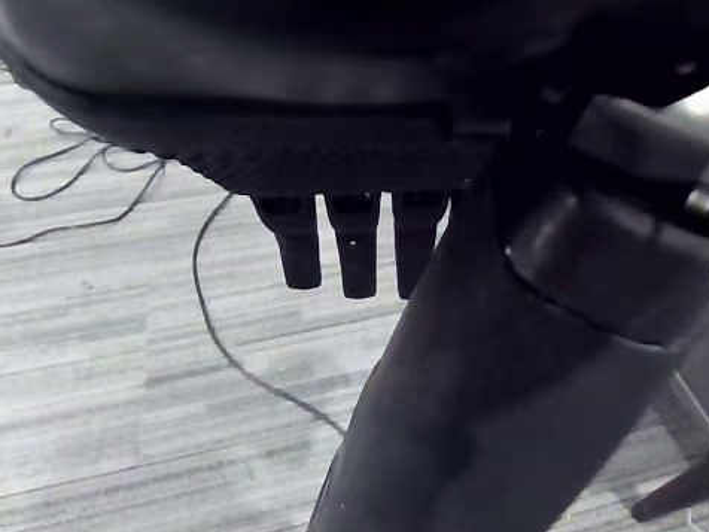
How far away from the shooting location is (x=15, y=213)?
95.8 centimetres

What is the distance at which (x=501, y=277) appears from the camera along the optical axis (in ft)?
0.209

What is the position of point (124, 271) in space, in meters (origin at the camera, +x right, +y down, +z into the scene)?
(-0.409, 0.014, 0.856)

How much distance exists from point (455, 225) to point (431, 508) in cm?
5.5

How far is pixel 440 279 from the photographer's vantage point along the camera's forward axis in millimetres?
76

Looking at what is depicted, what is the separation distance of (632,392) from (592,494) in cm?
63.5

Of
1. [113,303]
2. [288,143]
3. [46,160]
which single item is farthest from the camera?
[46,160]

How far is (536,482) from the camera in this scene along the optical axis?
2.93 inches

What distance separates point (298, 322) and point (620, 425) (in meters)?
0.722

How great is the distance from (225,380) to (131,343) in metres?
0.174

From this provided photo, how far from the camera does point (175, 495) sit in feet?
1.936

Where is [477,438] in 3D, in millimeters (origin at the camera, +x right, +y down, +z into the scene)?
(21, 30, 74)

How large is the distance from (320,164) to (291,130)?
1.1 centimetres

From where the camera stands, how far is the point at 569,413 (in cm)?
6.7

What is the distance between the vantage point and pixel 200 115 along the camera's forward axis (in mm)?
63

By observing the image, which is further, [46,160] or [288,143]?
[46,160]

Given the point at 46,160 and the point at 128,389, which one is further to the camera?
the point at 46,160

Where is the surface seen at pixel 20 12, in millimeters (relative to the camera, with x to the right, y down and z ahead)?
(-36, -27, 55)

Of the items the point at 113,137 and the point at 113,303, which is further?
the point at 113,303

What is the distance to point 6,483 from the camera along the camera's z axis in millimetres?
612

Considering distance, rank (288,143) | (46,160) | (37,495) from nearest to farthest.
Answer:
(288,143) → (37,495) → (46,160)

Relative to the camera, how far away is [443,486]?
80 mm

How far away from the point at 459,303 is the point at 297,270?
0.302 feet
